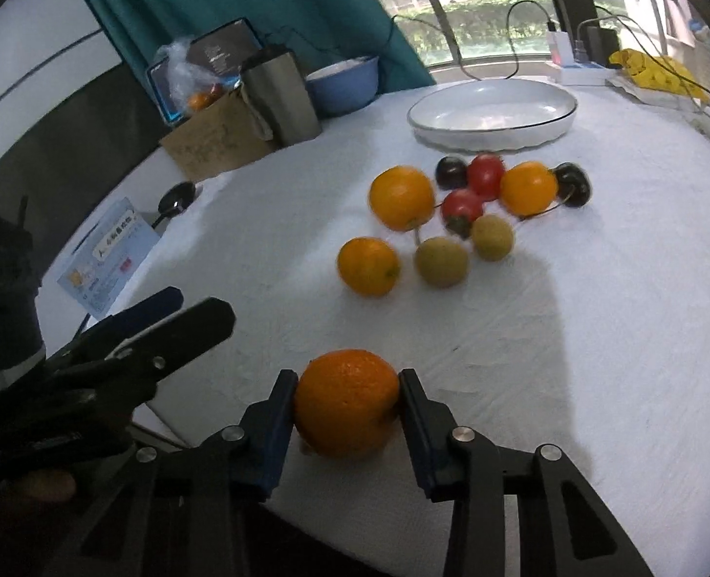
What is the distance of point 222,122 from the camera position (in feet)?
1.334

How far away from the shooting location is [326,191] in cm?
28.0

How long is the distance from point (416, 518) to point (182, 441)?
6.01 inches

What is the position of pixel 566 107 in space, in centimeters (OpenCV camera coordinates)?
(20.4, -17.6, 19.6)

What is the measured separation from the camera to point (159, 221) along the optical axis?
0.502 m

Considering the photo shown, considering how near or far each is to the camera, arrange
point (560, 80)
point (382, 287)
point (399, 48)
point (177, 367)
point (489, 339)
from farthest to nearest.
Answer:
point (399, 48), point (560, 80), point (382, 287), point (489, 339), point (177, 367)

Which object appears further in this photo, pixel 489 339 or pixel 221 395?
pixel 221 395

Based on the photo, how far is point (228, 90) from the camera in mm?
430

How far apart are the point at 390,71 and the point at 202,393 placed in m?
0.549

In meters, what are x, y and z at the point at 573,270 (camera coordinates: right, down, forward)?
(0.114, -0.010, 0.126)

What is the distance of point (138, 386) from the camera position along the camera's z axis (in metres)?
0.075

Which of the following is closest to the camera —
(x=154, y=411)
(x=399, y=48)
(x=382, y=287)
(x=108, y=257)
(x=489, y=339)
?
(x=489, y=339)

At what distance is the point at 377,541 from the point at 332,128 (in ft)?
1.597

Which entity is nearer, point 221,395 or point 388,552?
point 388,552

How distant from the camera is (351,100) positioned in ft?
1.413

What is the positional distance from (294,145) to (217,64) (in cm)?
28.6

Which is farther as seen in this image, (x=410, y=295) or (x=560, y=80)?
(x=560, y=80)

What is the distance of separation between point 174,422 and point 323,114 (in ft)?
1.672

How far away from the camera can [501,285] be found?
141 millimetres

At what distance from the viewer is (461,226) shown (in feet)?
0.535

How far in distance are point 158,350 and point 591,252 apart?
20.7 cm

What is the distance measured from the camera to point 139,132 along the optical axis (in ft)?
1.490

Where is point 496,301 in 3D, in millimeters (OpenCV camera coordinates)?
(70, 6, 137)
